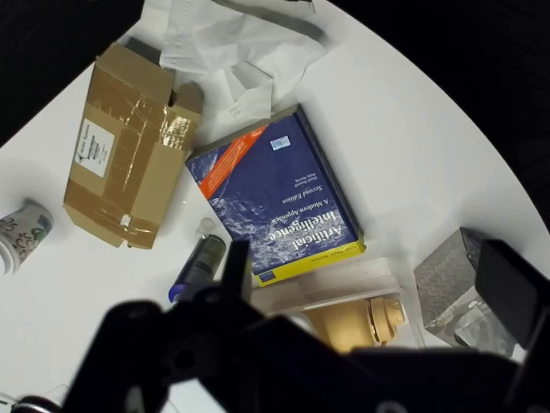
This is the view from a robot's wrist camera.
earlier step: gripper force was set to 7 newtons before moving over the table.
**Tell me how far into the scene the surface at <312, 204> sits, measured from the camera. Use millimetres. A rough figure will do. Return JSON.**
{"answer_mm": 611}

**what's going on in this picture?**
a gripper is over a white table holding a blue textbook, an opened cardboard box, a paper cup, some crumpled white plastic and a few other items.

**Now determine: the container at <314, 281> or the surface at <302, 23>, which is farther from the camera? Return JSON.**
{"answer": "container at <314, 281>"}

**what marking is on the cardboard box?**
it has a white label with black print on it.

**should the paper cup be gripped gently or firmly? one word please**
gently

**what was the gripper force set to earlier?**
it was set to 7 newtons.

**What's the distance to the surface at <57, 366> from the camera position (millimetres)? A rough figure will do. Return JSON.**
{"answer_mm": 945}

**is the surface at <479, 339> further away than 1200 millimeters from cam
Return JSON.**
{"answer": false}

